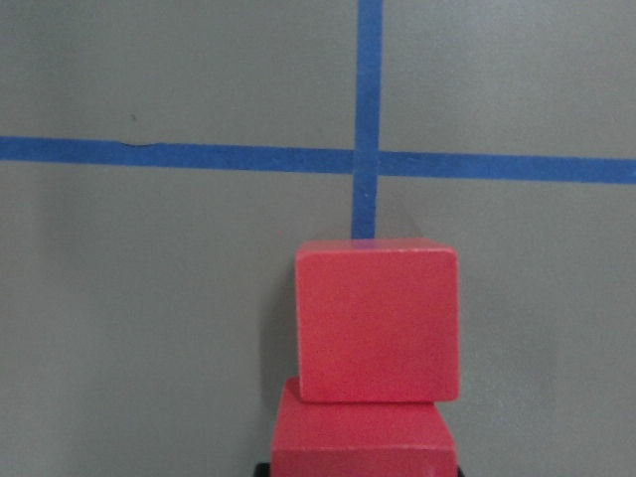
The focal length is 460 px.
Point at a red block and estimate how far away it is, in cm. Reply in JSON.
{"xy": [364, 442], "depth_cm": 13.0}
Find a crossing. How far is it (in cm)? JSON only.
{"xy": [368, 159], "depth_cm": 18.9}
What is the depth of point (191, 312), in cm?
19.8
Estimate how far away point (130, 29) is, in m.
0.19
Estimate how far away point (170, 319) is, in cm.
19.9
